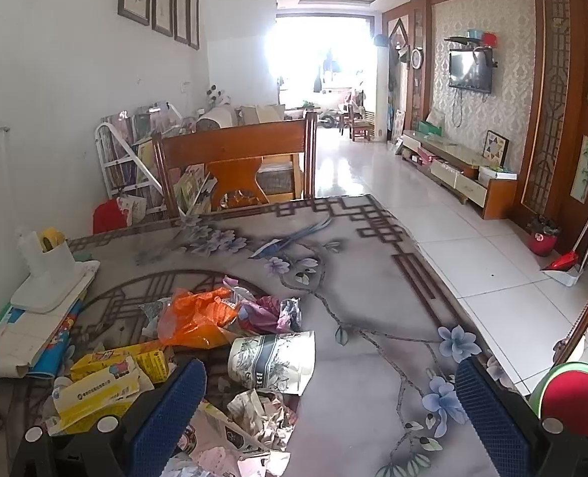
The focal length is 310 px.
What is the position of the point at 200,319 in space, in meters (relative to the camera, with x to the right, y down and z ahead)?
(-0.108, 0.089, 0.331)

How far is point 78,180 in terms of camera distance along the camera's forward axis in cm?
84.9

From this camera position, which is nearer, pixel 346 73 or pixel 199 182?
pixel 199 182

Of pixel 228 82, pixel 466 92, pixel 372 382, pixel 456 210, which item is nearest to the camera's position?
pixel 372 382

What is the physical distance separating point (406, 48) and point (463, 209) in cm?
284.0

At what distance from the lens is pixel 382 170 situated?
3394 millimetres

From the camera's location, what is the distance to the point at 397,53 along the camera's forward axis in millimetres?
3949

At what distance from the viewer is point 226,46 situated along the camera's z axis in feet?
9.79

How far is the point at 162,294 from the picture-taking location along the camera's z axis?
18.64 inches

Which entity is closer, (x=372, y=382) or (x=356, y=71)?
(x=372, y=382)

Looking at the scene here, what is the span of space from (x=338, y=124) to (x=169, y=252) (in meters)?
5.13

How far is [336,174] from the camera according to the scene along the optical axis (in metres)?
3.32

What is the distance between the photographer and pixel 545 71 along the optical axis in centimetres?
149.4

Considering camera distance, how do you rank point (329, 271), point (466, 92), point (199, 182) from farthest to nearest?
point (466, 92)
point (199, 182)
point (329, 271)

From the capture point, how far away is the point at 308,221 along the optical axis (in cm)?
65.3

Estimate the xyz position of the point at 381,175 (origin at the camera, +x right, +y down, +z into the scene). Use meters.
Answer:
(0.943, -0.705, 3.249)

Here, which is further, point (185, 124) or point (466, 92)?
point (466, 92)

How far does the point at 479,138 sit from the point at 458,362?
3.11m

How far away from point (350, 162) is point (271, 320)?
3604mm

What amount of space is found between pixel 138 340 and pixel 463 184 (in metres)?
2.82

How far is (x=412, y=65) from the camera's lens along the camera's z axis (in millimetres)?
3593

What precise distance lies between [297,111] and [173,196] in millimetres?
4903

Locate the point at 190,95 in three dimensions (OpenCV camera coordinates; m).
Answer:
(-0.942, -1.286, 2.432)
